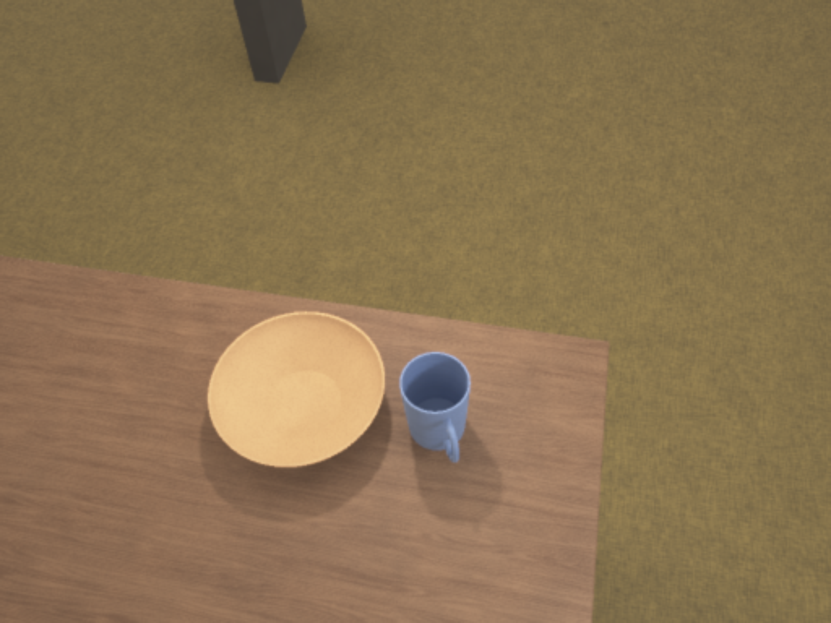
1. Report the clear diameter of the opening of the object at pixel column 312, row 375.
Roughly 25 cm
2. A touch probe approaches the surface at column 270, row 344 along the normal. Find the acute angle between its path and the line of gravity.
Roughly 41 deg
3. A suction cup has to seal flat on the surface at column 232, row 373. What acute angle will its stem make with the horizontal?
Roughly 45 deg
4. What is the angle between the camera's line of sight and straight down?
Roughly 36 deg
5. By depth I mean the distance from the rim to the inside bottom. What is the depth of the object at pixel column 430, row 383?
Roughly 11 cm
